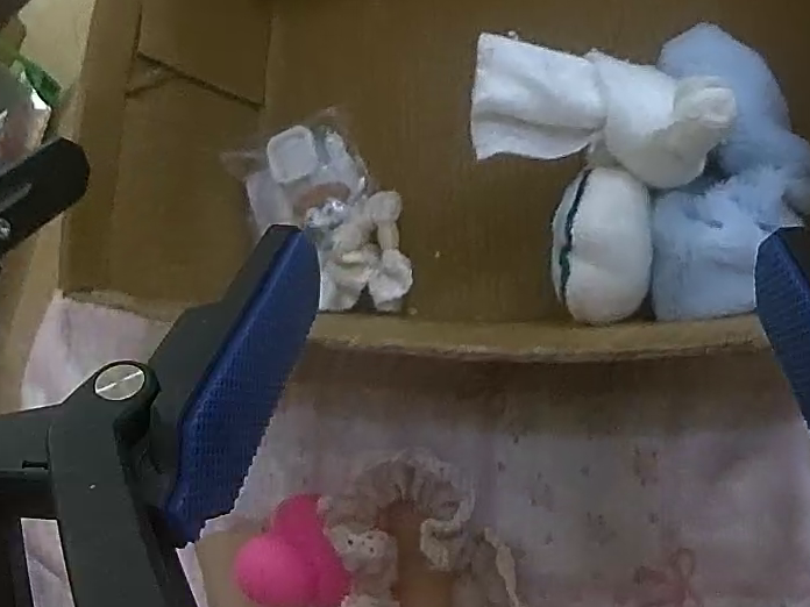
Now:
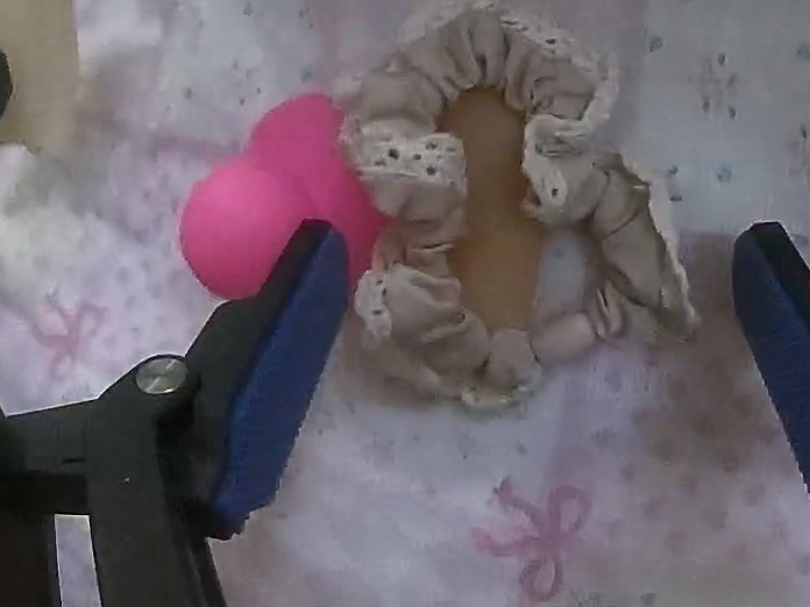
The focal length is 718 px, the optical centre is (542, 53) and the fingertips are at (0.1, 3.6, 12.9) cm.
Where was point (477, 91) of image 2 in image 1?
[399, 504]
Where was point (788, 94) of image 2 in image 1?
[580, 494]
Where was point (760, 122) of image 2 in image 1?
[565, 511]
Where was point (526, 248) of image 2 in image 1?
[436, 584]
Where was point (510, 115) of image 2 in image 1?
[417, 516]
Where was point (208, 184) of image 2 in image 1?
[247, 545]
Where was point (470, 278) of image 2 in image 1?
[405, 602]
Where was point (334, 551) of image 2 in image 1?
out of view
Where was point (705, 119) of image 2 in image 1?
[534, 510]
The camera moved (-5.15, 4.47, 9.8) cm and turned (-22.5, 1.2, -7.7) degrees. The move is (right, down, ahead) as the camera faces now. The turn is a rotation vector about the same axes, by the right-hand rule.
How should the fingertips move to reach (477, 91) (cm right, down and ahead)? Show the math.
Match in image 1: (399, 504)
Lens distortion: too large to triangulate
Depth by eye: about 12.8 cm
Right of the camera = (x - centre x) * depth / focal length = (477 - 542) * 12.8 / 718 = -1.2 cm
Down from the camera = (y - centre y) * depth / focal length = (91 - 53) * 12.8 / 718 = 0.7 cm
From the fingertips = (right, down, depth) - fingertips = (-1.2, 0.7, 12.8) - (0.1, 3.6, 12.9) = (-1.3, -2.9, -0.1) cm
Between the fingers? no
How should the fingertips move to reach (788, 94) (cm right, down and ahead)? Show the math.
Match in image 1: (580, 494)
Lens distortion: noticeable, but triangulation still works here
Corrected for the turn = (580, 494) rotated by (22.5, -1.2, 7.7) degrees = (527, 168)
Shift in x = 527 - 788 = -261 px
Pixels from centre = 527 - 542 = -15 px
Depth = (focal length * move right - pixels from centre * move ahead) / shift = (718 * (-5.15) - (-15) * 9.8) / (-261) = (-3697.7 - (-147)) / (-261) = -3550.7 / (-261) = 13.6 cm
Right of the camera: about 4.9 cm
Down from the camera: about 0.8 cm
From the fingertips = (right, down, depth) - fingertips = (4.9, 0.8, 13.6) - (0.1, 3.6, 12.9) = (4.8, -2.8, 0.7) cm
Between the fingers? no
